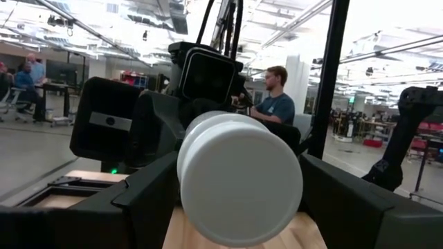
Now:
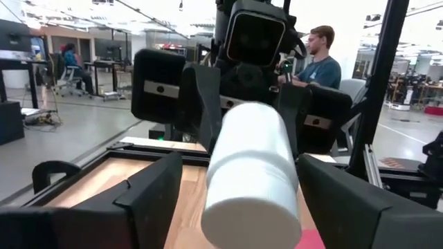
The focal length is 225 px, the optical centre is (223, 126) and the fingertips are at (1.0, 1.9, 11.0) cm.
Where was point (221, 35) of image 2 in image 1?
[177, 80]
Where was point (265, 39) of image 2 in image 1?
[218, 79]
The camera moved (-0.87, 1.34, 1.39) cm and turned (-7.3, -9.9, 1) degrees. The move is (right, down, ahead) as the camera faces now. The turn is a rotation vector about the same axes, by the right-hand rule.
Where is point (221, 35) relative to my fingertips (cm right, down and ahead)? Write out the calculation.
Same point in image 1: (177, 80)
Lens distortion: small
Without the rotation = (177, 80) rotated by (7.3, 9.9, -1) degrees = (215, 51)
Parallax in y = 51 − 35 = 16 px
Pixels from centre = 51 − 126 = -75 px
Depth = (focal length × move down − pixels from centre × move ahead) ÷ parallax = (225 × 1.34 − (-75) × 1.39) ÷ 16 = (301.5 − (-104.25)) ÷ 16 = 405.75 ÷ 16 = 25.4 cm
Right of the camera = (x − centre x) × depth ÷ focal length = (221 − 223) × 25.4 ÷ 225 = -0.2 cm
Down from the camera = (y − centre y) × depth ÷ focal length = (35 − 126) × 25.4 ÷ 225 = -10.3 cm
Offset = (right, down, depth) − fingertips = (-0.2, -10.3, 25.4) − (1.0, 1.9, 11.0) = (-1.2, -12.2, 14.4) cm
Would the fingertips close on that exact spot? no
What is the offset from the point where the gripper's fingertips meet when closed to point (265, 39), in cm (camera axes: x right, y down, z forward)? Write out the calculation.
Same point in image 1: (218, 79)
Lens distortion: small
Without the rotation = (218, 79) rotated by (7.3, 9.9, -1) degrees = (257, 47)
Parallax in x = 257 − 265 = -8 px, too small to triangulate
Depth ≈ 19.7 cm
Right of the camera = (x − centre x) × depth ÷ focal length = (265 − 223) × 19.7 ÷ 225 = 3.7 cm
Down from the camera = (y − centre y) × depth ÷ focal length = (39 − 126) × 19.7 ÷ 225 = -7.6 cm
Offset = (right, down, depth) − fingertips = (3.7, -7.6, 19.7) − (1.0, 1.9, 11.0) = (2.7, -9.5, 8.7) cm
Would the fingertips close on that exact spot? no
